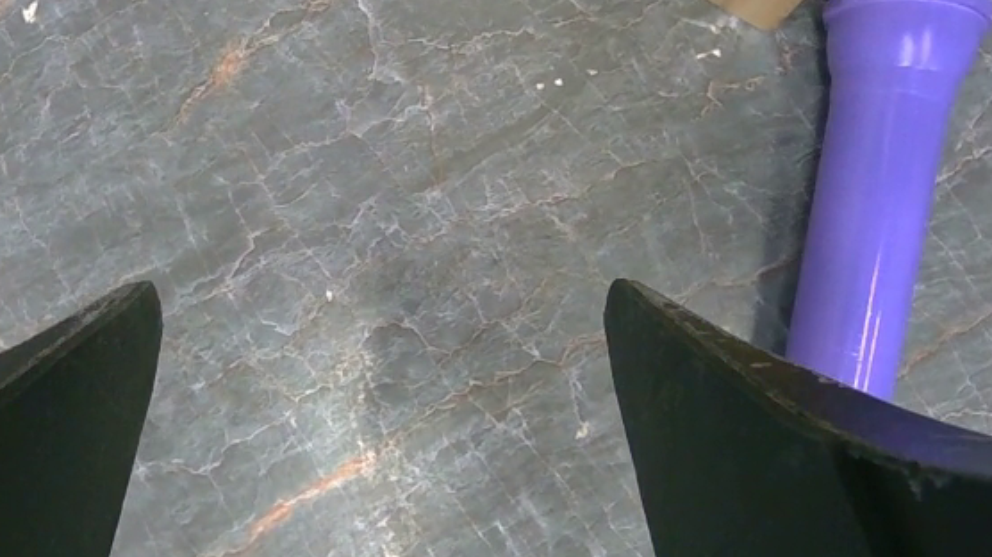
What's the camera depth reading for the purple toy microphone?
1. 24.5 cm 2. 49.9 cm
1. 24.5 cm
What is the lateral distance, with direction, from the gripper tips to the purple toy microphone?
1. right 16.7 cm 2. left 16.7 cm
1. right 16.7 cm
